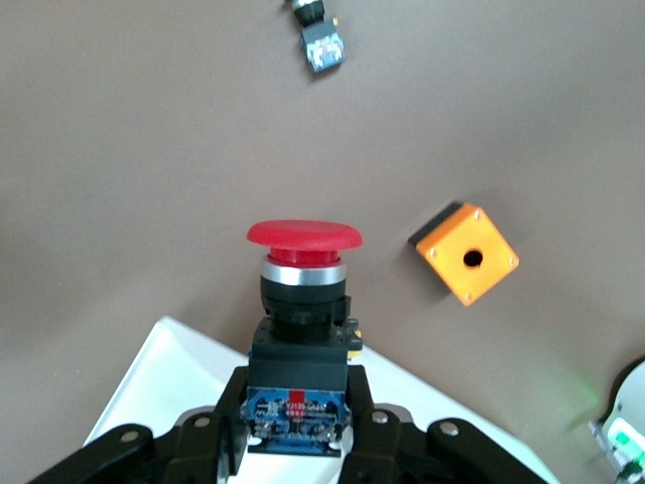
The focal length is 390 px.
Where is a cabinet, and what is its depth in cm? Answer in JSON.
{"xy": [166, 377], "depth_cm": 30.8}
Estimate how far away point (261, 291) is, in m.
0.136
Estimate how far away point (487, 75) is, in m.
0.417
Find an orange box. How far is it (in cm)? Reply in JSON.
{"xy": [467, 254], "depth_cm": 40.8}
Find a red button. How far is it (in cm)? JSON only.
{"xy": [302, 237], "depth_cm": 12.7}
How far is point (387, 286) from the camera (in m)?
0.468
